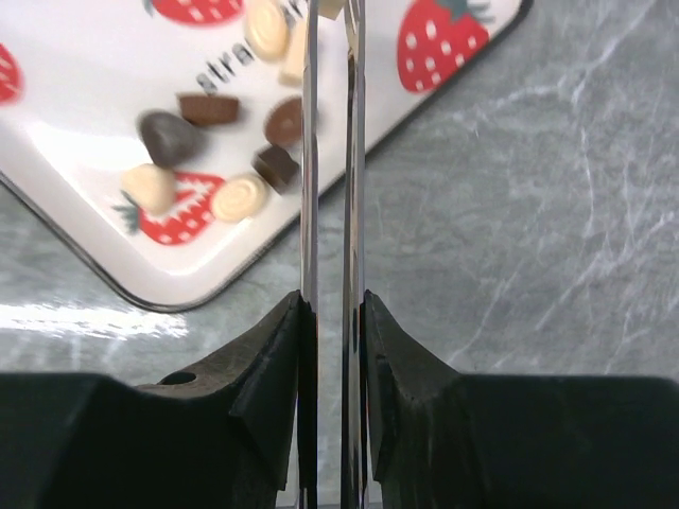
**Compare the depth of the chocolate near (167, 136) and the spot at pixel (606, 189); which is closer to the camera? Return JSON.**
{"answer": "chocolate near (167, 136)"}

**Is the strawberry tray near (85, 95) out past 10 centimeters from the camera? Return JSON.**
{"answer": true}

**How far off is the spot at pixel (493, 367) from the chocolate near (167, 136) (centimeters)? Return JSON.**
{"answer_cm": 28.1}

**Depth check: which is nearer the camera, the spot at pixel (213, 252) or the spot at pixel (487, 464)? Return JSON.**
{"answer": "spot at pixel (487, 464)"}

